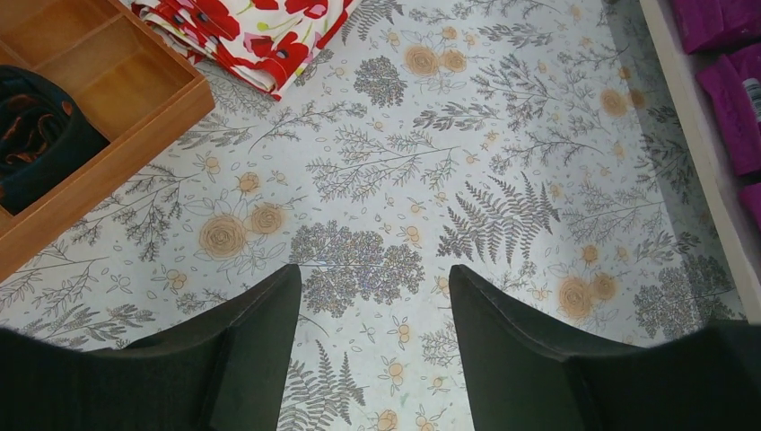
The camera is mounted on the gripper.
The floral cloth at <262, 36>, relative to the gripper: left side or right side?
left
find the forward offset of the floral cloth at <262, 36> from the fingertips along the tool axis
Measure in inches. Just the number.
11.4
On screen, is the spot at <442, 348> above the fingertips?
no
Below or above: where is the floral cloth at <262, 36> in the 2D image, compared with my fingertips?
above
